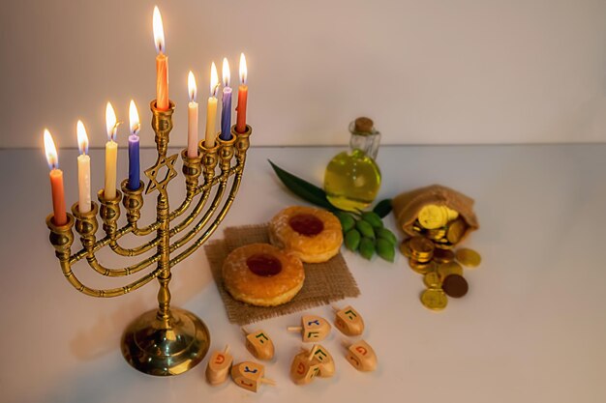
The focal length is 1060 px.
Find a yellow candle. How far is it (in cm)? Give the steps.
Position in the image: (110, 153)
Edges: (110, 103), (110, 198)
Span in pixels = 198 - 103 = 95 px
Real span: about 7.9 cm
Depth = focal length * real span / span in pixels = 1060 * 7.9 / 95 = 88.1 cm
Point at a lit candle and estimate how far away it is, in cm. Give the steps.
Position in the image: (161, 64)
Edges: (157, 6), (164, 109)
Span in pixels = sqrt((164 - 157)^2 + (109 - 6)^2) = 103 px
Real span: about 8.8 cm
Depth = focal length * real span / span in pixels = 1060 * 8.8 / 103 = 90.6 cm
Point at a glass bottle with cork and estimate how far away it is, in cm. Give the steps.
Position in the image: (355, 169)
Edges: (344, 209), (368, 118)
Span in pixels = sqrt((368 - 344)^2 + (209 - 118)^2) = 94 px
Real span: about 11.0 cm
Depth = focal length * real span / span in pixels = 1060 * 11.0 / 94 = 124.0 cm
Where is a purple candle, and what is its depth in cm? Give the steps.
Position in the image: (134, 148)
Edges: (132, 100), (134, 189)
Span in pixels = sqrt((134 - 132)^2 + (189 - 100)^2) = 89 px
Real span: about 7.7 cm
Depth = focal length * real span / span in pixels = 1060 * 7.7 / 89 = 91.7 cm
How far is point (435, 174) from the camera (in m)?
1.37
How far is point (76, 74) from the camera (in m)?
1.25
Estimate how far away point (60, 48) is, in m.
1.22
